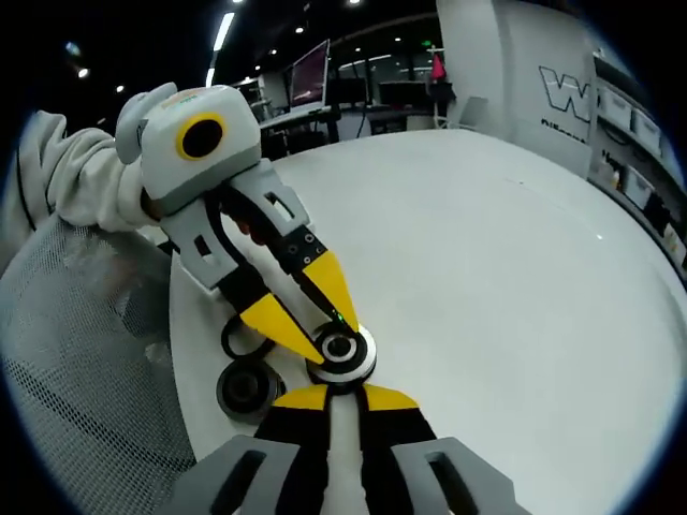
> What distance separates the surface at x=380, y=124 from the camera (mm)? Answer in JSON.
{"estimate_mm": 1767}
> What distance separates the wheel seen at x=341, y=351 from the camera (mm)? Answer in JSON.
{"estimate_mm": 123}
> What distance separates the surface at x=495, y=189 from the camera (mm)? Answer in JSON.
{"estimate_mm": 306}
> What distance separates the surface at x=196, y=392 from the camera (mm)? Answer in JSON.
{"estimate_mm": 120}
> What distance separates the surface at x=486, y=143 from the camera (mm)? Answer in JSON.
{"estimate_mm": 605}
> What distance separates the surface at x=454, y=175 from the camera (mm)? Answer in JSON.
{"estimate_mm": 348}
> Pick the farther one: the surface at x=511, y=406 or the surface at x=257, y=102. Answer in JSON.
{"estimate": "surface at x=257, y=102"}
